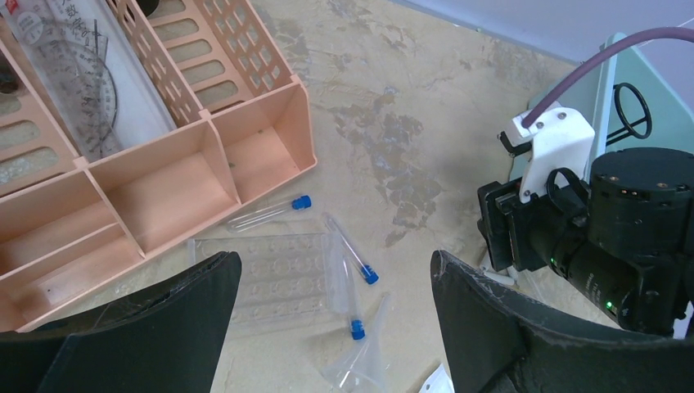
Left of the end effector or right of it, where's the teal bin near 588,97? Right.
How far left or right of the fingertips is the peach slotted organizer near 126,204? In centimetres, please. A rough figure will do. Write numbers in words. Left sixteen centimetres.
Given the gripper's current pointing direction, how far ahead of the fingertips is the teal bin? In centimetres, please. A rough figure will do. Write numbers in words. Thirty centimetres.
